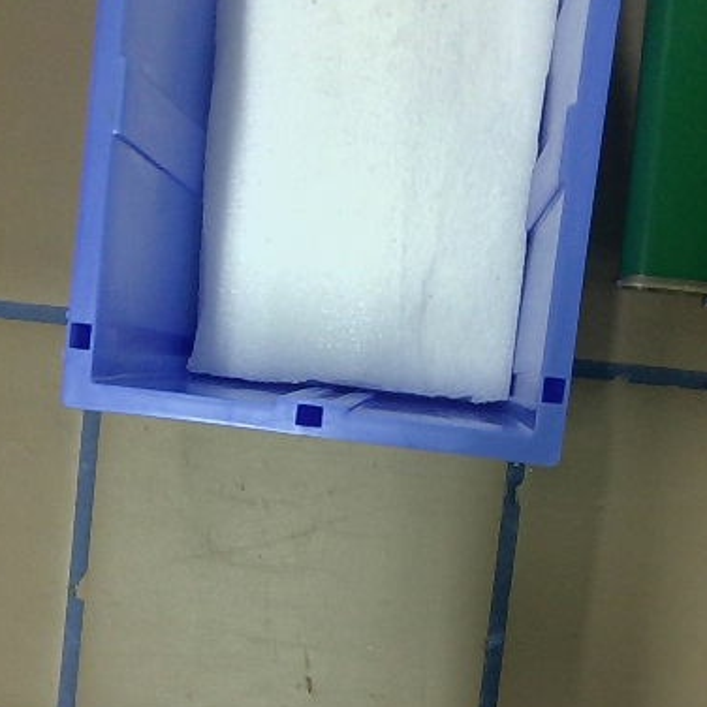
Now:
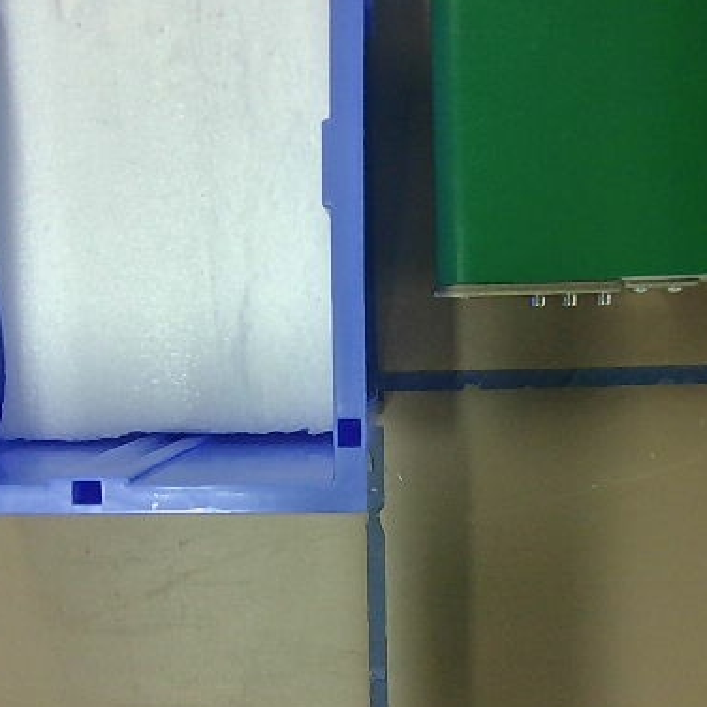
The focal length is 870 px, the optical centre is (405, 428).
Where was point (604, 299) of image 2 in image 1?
out of view
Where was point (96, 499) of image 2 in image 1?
[317, 422]
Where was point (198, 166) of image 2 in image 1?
[405, 143]
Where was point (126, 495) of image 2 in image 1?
[343, 423]
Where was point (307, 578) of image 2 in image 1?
[442, 539]
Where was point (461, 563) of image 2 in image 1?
[589, 544]
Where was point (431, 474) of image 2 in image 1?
[572, 457]
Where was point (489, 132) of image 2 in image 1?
[690, 141]
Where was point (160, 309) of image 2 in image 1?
[352, 269]
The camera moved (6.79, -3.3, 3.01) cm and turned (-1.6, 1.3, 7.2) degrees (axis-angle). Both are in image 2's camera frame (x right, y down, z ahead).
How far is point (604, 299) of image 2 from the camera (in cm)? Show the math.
Match in image 1: out of view, so can't triangulate
Depth ≈ 38.5 cm
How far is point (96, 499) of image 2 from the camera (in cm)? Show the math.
Match in image 1: (317, 422)
Lens distortion: small
With the camera's turn undone = (317, 422) rotated by (1.6, -1.3, -7.2) degrees = (295, 410)
Disparity in x = 295 - 96 = 199 px
Pixels from centre = 295 - 405 = -110 px
Depth = (focal length * move right - pixels from centre * move ahead) / disparity = (870 * 6.79 - (-110) * 3.01) / 199 = (5907.3 - (-331.1)) / 199 = 6238.4 / 199 = 31.3 cm
